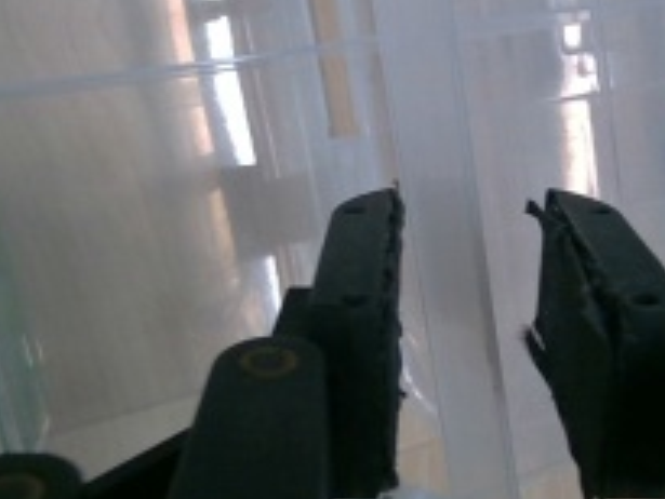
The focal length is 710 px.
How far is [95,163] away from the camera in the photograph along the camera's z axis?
259 mm

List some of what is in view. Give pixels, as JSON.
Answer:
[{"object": "clear wall", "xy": [462, 302]}]

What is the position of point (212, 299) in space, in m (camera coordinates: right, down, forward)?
(-0.044, 0.018, 0.274)

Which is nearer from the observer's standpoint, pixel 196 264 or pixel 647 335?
pixel 647 335

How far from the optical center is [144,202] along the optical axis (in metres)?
0.264

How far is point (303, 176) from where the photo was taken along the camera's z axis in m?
0.272

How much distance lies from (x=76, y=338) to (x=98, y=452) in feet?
0.139

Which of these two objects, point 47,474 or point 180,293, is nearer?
point 47,474

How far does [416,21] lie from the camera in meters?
0.125

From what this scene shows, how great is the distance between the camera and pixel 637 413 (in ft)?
0.245

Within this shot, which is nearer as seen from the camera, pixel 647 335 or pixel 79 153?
pixel 647 335

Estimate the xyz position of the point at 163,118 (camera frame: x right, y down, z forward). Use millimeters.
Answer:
(-60, -48, 262)

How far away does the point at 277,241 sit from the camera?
10.81 inches

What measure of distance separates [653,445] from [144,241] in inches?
8.57

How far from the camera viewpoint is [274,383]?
0.226 ft

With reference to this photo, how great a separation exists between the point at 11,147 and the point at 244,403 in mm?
218

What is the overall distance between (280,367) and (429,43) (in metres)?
0.076

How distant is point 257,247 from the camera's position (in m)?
0.274
